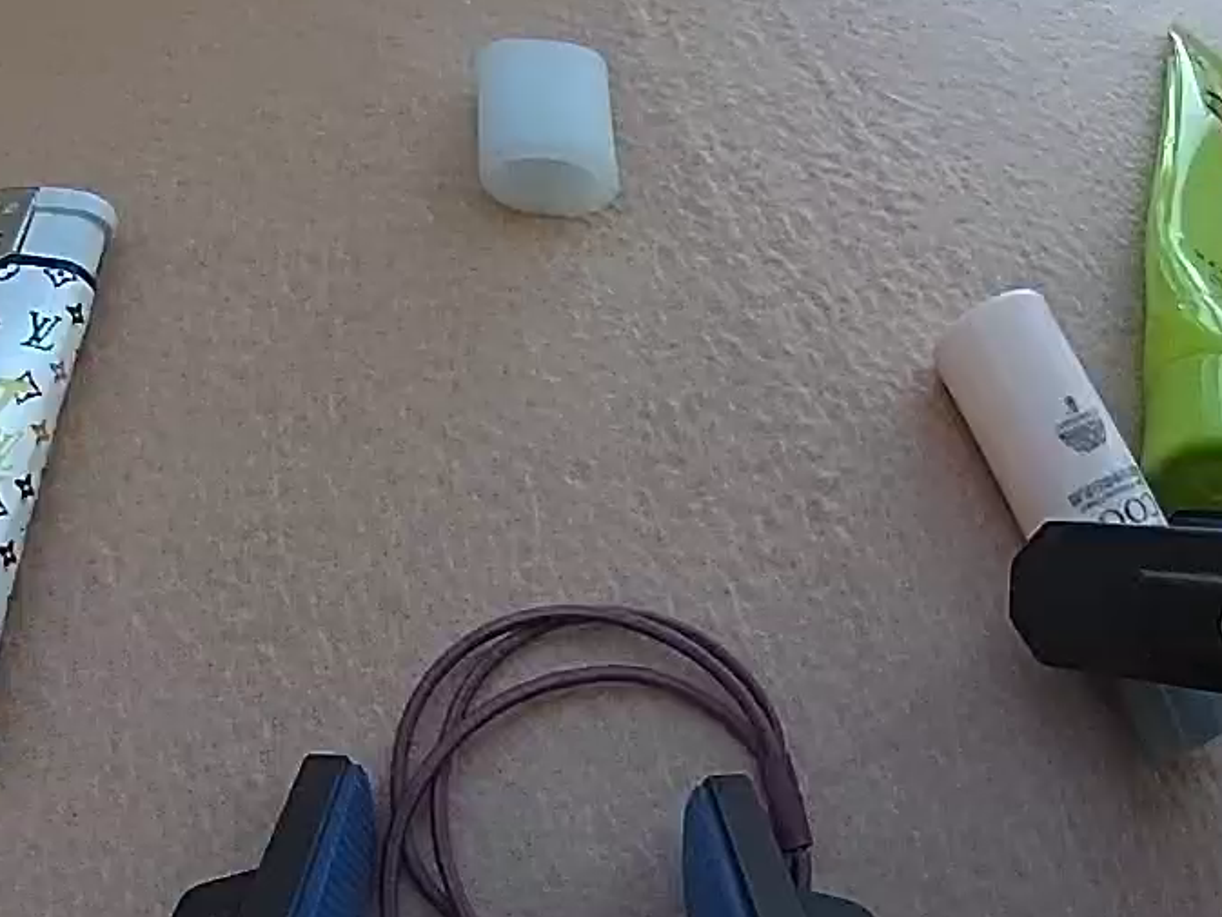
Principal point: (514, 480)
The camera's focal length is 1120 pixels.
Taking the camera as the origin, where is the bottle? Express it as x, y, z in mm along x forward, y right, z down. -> (154, 76, -16)
